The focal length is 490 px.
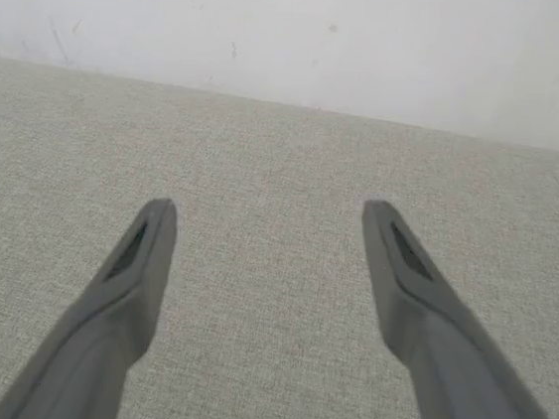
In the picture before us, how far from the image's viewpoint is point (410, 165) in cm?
40.8

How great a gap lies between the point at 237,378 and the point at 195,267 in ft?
0.236

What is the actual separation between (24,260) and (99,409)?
246mm

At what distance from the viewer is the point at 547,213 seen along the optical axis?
0.375 meters

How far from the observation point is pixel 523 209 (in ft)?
1.230

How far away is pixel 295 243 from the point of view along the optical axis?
0.315 meters

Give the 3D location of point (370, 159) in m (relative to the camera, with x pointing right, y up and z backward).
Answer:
(0.076, 0.042, -0.409)

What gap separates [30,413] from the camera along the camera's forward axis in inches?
2.56

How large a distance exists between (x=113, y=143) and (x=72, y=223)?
0.097 m

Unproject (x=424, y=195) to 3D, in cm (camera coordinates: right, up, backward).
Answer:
(10.9, 1.1, -37.3)

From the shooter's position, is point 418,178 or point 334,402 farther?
point 418,178

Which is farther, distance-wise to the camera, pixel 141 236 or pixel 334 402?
pixel 334 402

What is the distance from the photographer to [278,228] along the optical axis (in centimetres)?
32.4

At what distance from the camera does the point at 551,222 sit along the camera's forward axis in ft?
1.205

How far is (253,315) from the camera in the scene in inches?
10.72

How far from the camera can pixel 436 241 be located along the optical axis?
13.06 inches

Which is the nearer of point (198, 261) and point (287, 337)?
point (287, 337)

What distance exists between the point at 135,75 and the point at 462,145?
457mm

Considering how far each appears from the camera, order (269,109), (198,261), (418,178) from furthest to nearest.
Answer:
(269,109), (418,178), (198,261)

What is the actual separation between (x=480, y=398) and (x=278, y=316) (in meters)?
0.212

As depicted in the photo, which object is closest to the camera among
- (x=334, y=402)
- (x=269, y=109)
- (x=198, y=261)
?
(x=334, y=402)

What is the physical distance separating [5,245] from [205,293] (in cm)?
12.5

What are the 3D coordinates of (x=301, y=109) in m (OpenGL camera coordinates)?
(0.021, 0.097, -0.473)
